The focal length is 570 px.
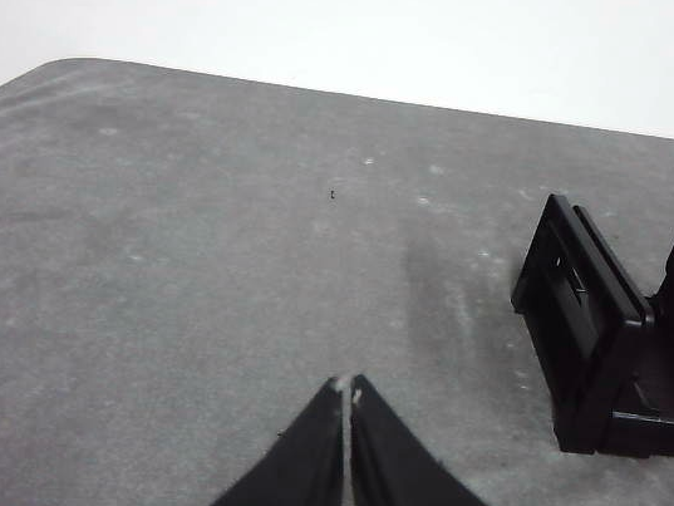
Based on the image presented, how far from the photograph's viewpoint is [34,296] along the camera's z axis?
1.041ft

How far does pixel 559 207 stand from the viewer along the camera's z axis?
12.28 inches

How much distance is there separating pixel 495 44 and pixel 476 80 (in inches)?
1.73

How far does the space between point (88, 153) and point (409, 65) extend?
0.373 m

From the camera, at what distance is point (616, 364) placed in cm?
23.8

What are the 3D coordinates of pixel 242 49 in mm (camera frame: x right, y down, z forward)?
(-110, -239, 675)

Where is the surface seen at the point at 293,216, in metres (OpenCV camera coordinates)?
(-0.033, -0.027, 0.427)

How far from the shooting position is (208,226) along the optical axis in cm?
40.1

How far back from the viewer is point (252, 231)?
403 mm

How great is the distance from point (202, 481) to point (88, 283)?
0.154 meters

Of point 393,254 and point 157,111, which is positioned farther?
point 157,111

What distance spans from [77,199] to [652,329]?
370 millimetres

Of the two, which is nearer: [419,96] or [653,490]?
[653,490]

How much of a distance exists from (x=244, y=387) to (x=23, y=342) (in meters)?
0.113

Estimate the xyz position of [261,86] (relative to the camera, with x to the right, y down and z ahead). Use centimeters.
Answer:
(-9.0, -19.9, 68.5)

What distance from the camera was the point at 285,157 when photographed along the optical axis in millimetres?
516

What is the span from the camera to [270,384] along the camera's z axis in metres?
0.281

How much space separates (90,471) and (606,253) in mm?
247

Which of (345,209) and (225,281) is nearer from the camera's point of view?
(225,281)

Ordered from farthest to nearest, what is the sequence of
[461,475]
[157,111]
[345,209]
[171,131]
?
[157,111]
[171,131]
[345,209]
[461,475]

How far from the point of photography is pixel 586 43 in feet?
2.093

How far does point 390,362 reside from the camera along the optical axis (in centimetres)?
30.4

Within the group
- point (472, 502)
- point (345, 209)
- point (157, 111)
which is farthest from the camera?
point (157, 111)
